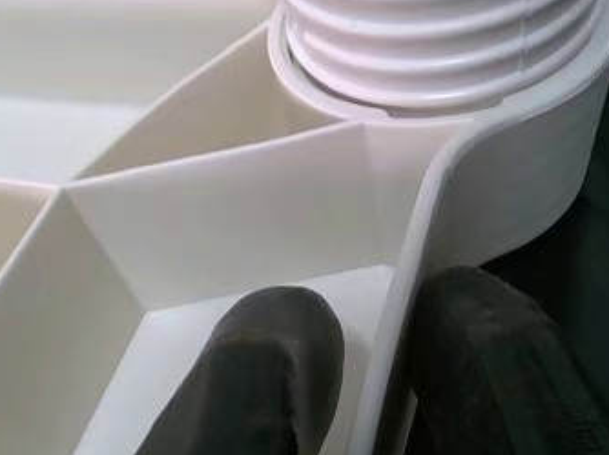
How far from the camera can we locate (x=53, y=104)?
0.204 m

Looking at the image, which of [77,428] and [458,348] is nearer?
[458,348]

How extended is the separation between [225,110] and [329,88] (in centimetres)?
3.2

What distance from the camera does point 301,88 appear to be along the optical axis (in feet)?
0.413

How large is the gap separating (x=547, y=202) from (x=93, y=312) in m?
0.084

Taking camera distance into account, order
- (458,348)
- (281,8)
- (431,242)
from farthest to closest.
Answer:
(281,8), (431,242), (458,348)

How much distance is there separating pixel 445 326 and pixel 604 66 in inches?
2.06

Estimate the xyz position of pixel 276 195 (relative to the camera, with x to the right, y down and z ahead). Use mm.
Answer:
(-5, -5, 126)

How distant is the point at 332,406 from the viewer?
0.271ft

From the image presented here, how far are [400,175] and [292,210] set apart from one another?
0.020m

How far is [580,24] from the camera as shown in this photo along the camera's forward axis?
106 mm

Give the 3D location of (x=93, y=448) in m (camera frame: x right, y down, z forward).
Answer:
(-0.038, 0.040, 0.132)

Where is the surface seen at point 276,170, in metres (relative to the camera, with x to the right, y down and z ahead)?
(-0.005, -0.009, 0.122)

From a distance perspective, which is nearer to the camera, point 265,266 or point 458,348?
point 458,348

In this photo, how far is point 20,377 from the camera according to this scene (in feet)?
0.400

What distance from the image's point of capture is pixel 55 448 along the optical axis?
0.424ft

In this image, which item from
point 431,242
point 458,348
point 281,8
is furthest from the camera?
point 281,8

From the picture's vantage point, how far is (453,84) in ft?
0.360

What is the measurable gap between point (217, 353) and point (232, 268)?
0.223ft

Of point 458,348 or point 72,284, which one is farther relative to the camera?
point 72,284

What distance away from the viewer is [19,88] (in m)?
0.207

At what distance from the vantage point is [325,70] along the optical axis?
11.8cm
